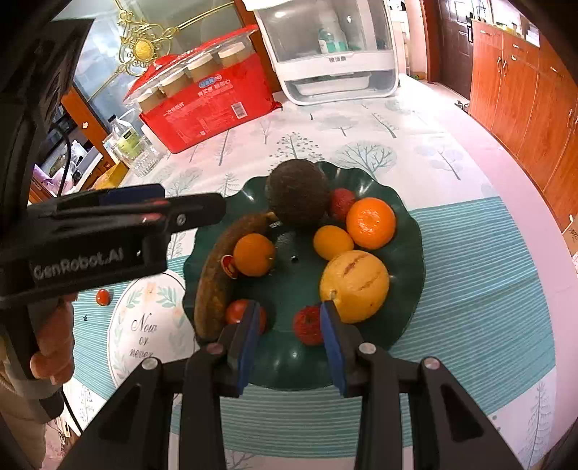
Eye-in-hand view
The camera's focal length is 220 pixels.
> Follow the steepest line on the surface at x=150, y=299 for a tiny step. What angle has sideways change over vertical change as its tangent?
89 deg
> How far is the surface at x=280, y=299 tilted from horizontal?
1 deg
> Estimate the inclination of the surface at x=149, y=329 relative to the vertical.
90 deg
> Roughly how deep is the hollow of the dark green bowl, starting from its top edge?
2 cm
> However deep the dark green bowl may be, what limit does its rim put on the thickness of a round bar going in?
22 cm
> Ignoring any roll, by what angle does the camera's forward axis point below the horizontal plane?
53 deg
